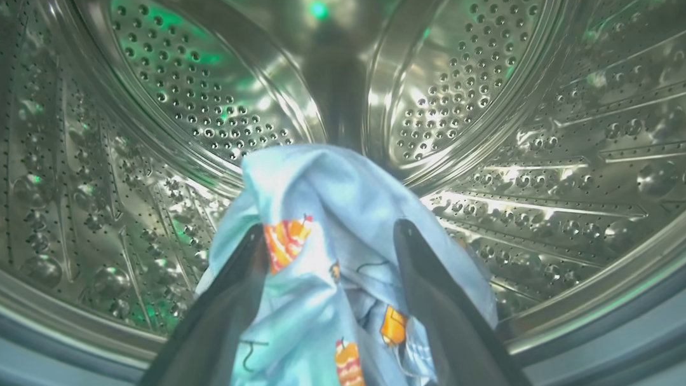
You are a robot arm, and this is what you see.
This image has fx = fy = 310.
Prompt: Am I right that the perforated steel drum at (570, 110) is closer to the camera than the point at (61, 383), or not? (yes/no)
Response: No

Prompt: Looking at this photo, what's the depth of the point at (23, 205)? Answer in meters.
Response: 0.22m, roughly.

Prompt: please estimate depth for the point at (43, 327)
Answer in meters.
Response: That's 0.13m.

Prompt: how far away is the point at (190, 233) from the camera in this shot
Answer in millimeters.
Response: Estimated at 350mm.

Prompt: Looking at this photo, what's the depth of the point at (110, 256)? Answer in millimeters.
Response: 274mm, roughly.

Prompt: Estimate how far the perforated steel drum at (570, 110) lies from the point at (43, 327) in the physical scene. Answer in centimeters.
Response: Around 42cm, point to point.

